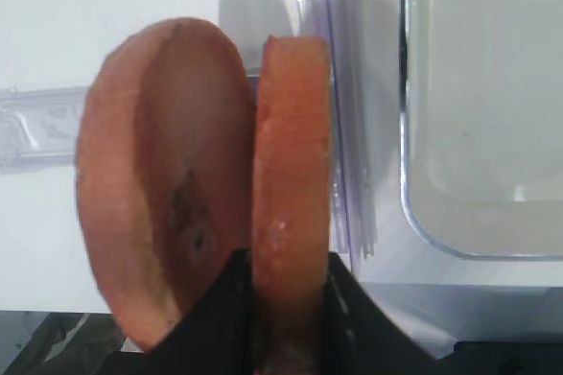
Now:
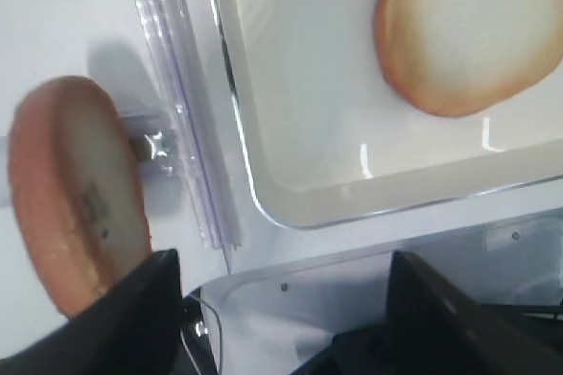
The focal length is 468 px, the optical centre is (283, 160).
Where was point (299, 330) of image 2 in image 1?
[419, 327]
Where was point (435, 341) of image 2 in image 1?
on the gripper
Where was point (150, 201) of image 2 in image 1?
hidden
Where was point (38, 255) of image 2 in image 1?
[103, 267]
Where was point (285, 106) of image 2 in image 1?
[471, 87]
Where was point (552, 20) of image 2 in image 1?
out of view
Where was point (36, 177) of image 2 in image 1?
[109, 164]
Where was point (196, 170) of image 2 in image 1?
hidden
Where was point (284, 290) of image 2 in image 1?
hidden
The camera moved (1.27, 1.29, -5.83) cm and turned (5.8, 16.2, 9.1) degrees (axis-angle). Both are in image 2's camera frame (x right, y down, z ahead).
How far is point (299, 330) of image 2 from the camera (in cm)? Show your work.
Match in image 1: (419, 327)
Lens distortion: small
Corrected for the turn = (419, 327) rotated by (-5.8, -16.2, -9.1) degrees = (314, 360)
Disparity in y = 360 − 330 = 30 px
Pixels from centre = 360 − 160 = 200 px
Depth = (focal length × move down − pixels from centre × move ahead) / disparity = (468 × 1.29 − 200 × (-5.83)) / 30 = (603.72 − (-1166)) / 30 = 1769.72 / 30 = 59.0 cm
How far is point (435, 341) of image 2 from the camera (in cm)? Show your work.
Match in image 1: it moves with the camera, so can't triangulate
Estimated depth ≈ 8.9 cm
